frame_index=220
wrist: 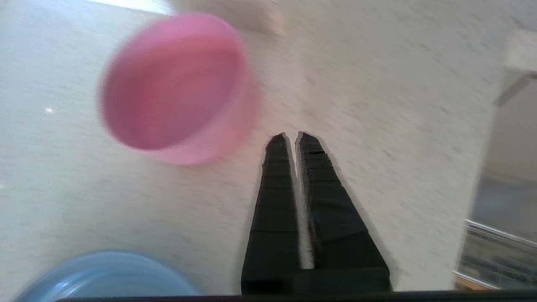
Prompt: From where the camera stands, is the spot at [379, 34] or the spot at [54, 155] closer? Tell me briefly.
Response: The nearer one is the spot at [379, 34].

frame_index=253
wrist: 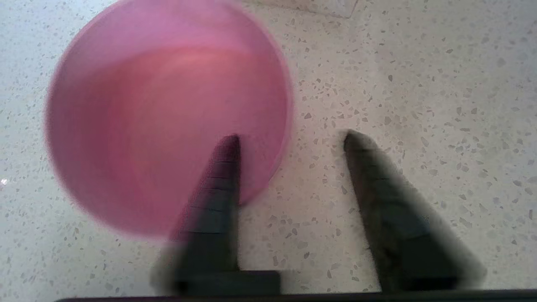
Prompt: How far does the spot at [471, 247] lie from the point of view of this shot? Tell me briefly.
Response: About 5.1 inches.

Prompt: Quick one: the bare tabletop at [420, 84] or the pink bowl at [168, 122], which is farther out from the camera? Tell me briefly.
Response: Looks like the pink bowl.

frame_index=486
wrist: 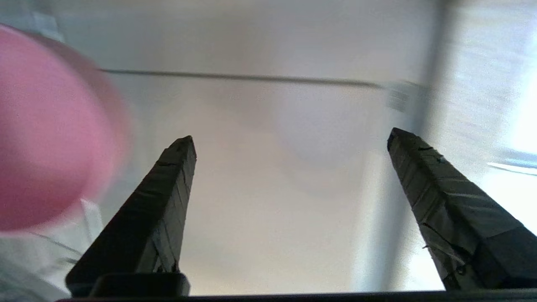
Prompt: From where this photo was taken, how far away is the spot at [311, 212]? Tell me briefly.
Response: Its depth is about 9.5 inches.

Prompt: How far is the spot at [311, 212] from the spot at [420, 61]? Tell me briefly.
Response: About 5.7 inches.

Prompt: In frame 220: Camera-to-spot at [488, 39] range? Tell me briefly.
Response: Estimated at 7.3 inches.

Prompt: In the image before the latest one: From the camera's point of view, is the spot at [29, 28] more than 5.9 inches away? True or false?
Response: True.

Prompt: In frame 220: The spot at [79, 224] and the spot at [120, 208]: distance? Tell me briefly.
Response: approx 1.6 inches

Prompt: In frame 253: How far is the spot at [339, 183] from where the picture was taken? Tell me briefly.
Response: It's about 6.0 inches away.

